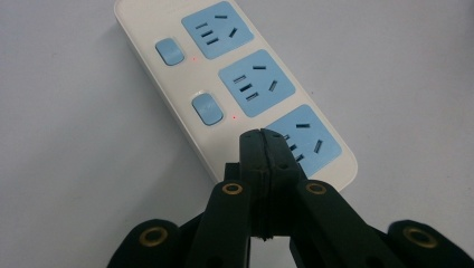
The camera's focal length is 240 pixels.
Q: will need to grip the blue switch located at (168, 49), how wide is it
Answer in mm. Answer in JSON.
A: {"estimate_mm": 11}
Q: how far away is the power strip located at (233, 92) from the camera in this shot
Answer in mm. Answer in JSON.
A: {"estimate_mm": 135}
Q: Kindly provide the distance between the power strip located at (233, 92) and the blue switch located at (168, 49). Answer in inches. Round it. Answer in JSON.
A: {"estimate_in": 2}
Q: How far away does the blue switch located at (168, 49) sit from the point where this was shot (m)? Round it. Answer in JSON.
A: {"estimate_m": 0.14}
